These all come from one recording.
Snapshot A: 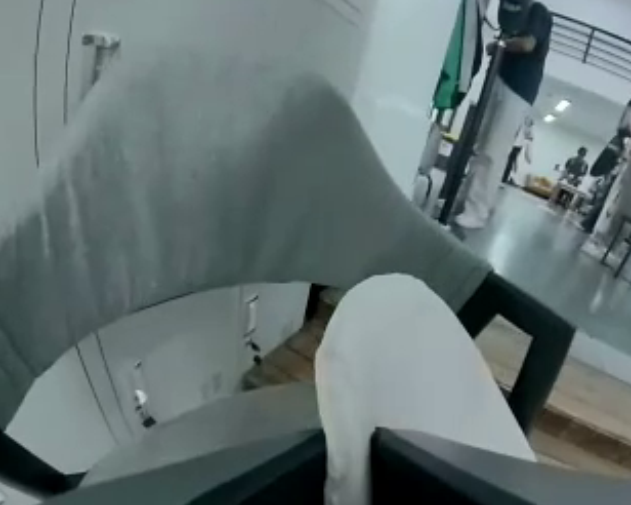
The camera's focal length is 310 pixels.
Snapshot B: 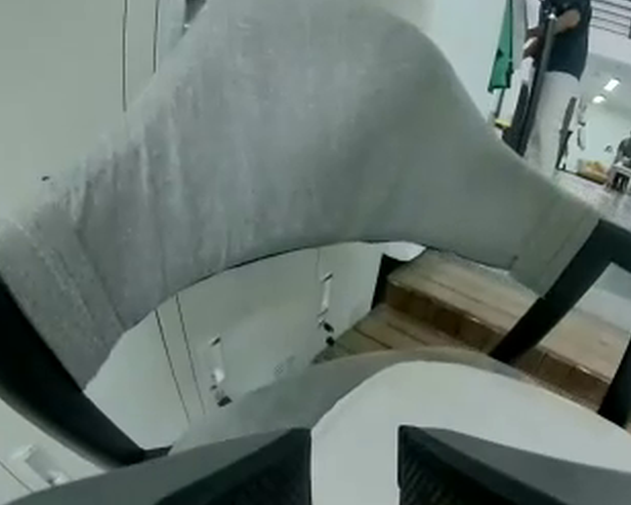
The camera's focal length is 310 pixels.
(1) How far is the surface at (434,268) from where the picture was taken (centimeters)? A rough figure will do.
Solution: 103 cm.
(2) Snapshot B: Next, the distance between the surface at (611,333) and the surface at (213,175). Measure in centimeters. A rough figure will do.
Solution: 122 cm.
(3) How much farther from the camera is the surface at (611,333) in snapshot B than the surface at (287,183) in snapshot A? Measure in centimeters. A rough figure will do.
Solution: 39 cm.
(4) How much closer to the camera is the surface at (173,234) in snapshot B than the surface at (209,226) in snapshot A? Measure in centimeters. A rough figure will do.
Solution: 9 cm.
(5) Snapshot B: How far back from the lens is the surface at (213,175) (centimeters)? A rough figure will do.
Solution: 27 cm.
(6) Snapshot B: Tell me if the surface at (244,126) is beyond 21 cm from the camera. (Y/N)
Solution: Y.
